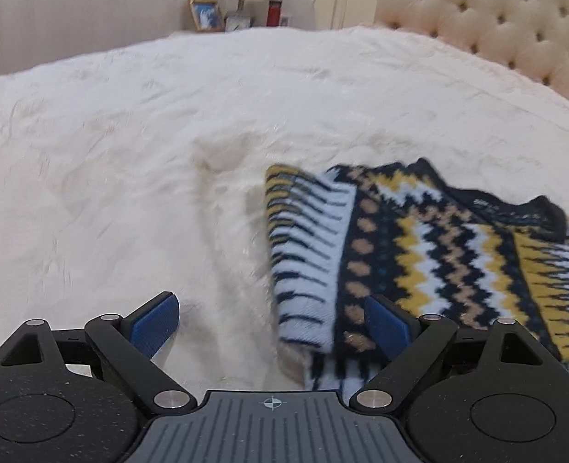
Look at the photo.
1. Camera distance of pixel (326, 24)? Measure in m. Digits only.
1.235
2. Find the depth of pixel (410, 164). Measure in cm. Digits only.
30.2
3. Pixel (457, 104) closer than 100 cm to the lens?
Yes
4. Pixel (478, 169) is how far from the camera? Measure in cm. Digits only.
34.5
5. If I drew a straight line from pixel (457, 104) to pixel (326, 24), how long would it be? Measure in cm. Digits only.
91.8
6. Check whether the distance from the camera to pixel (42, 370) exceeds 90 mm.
No
